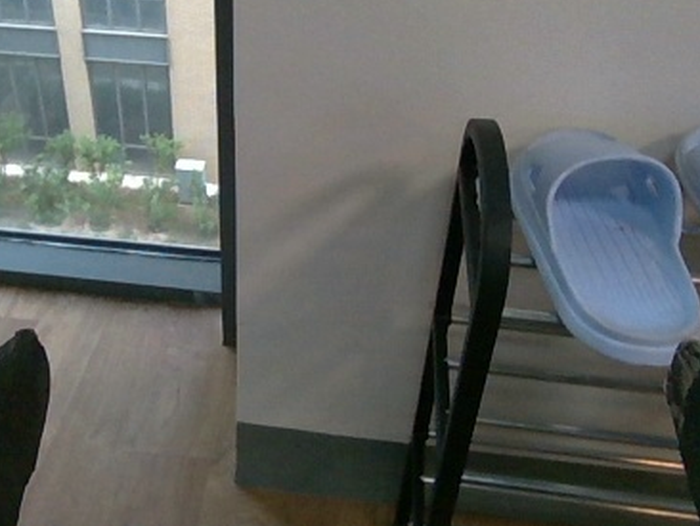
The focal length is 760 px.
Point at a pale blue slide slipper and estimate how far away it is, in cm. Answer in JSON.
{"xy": [595, 205], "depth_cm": 53.0}
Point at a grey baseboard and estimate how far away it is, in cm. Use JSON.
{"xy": [276, 456], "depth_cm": 82.3}
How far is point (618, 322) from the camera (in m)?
0.43
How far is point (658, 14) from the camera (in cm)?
51.8
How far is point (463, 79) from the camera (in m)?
0.56
